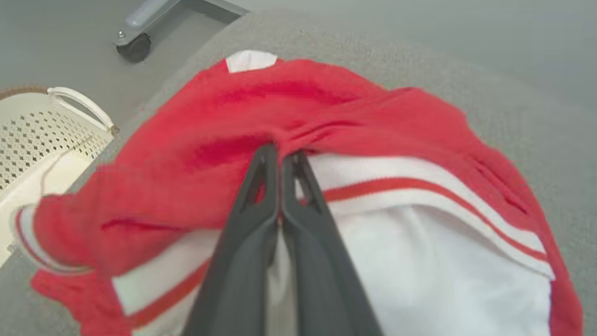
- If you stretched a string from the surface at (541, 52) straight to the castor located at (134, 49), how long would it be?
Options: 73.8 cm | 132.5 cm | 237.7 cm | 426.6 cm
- 73.8 cm
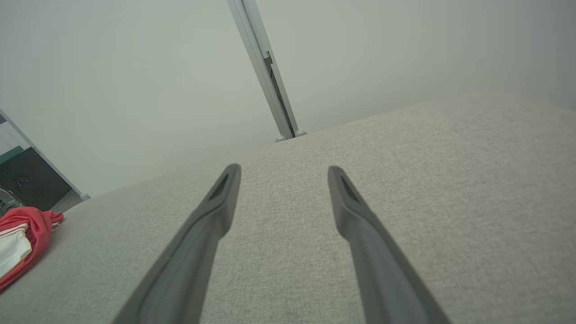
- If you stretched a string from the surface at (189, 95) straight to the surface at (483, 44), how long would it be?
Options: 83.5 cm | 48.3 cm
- 83.5 cm
